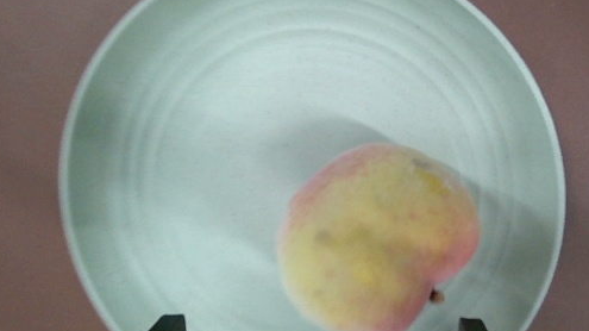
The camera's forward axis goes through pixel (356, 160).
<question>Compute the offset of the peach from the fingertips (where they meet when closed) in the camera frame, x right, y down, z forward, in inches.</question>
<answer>(0.7, -1.1, 0.2)</answer>
